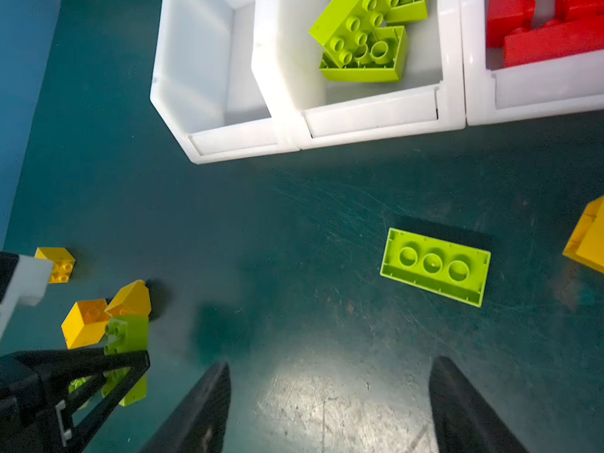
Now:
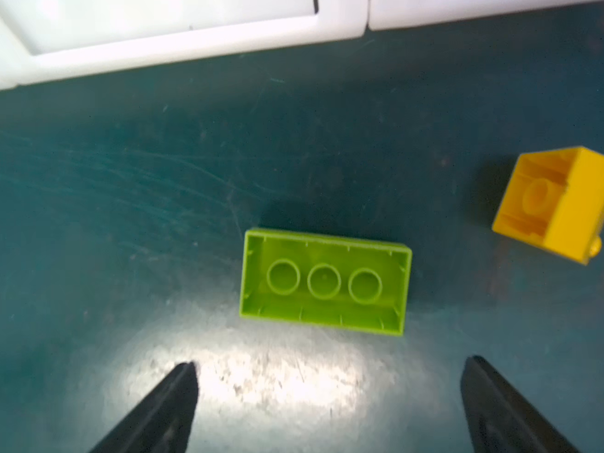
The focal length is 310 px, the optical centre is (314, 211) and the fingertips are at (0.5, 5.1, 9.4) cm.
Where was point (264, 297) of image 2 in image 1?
[395, 267]
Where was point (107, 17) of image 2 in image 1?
[344, 124]
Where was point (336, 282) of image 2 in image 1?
[439, 266]
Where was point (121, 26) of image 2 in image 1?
[348, 127]
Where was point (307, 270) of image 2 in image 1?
[422, 256]
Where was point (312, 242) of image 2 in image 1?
[426, 239]
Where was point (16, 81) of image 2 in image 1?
[301, 148]
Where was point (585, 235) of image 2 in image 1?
out of view
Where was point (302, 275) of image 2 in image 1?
[418, 258]
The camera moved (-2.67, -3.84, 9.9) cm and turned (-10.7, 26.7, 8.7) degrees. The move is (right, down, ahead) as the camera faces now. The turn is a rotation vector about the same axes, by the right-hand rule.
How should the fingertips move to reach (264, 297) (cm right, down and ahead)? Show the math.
In image 1: (395, 267)
Lens distortion: small
Corrected for the turn = (395, 267) rotated by (10.7, -26.7, -8.7) degrees = (251, 206)
Parallax in y = 206 - 297 = -91 px
Pixels from centre = 206 - 211 = -5 px
Depth = (focal length * move down - pixels from centre * move ahead) / parallax = (310 * (-3.84) - (-5) * 9.9) / (-91) = (-1190.4 - (-49.5)) / (-91) = -1140.9 / (-91) = 12.5 cm
Right of the camera ≈ -2.0 cm
Down from the camera ≈ 3.2 cm
Offset = (right, down, depth) - fingertips = (-2.0, 3.2, 12.5) - (0.5, 5.1, 9.4) = (-2.5, -1.9, 3.1) cm
Between the fingers? no
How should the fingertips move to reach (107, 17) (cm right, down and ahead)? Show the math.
In image 1: (344, 124)
Lens distortion: small
Corrected for the turn = (344, 124) rotated by (10.7, -26.7, -8.7) degrees = (169, 54)
Parallax in x = 169 - 107 = 62 px
Pixels from centre = 169 - 314 = -145 px
Depth = (focal length * move right - pixels from centre * move ahead) / parallax = (310 * (-2.67) - (-145) * 9.9) / 62 = (-827.7 - (-1435.5)) / 62 = 607.8 / 62 = 9.8 cm
Right of the camera ≈ -6.6 cm
Down from the camera ≈ -5.8 cm
Offset = (right, down, depth) - fingertips = (-6.6, -5.8, 9.8) - (0.5, 5.1, 9.4) = (-7.1, -10.9, 0.4) cm
Between the fingers? no
